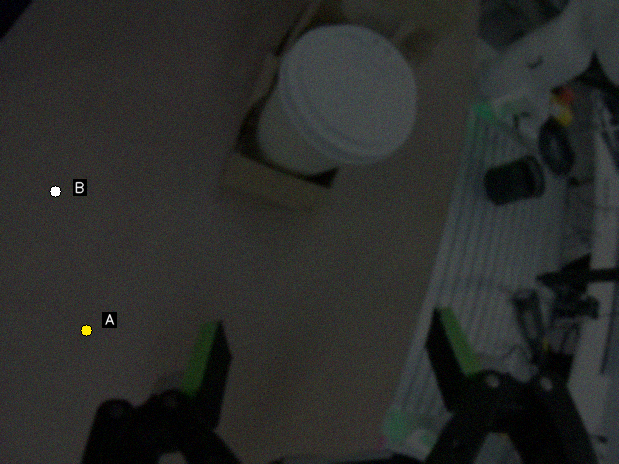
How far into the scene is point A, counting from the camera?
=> Around 27.5 centimetres
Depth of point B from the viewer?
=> Around 27.9 centimetres
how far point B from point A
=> Around 13.8 centimetres
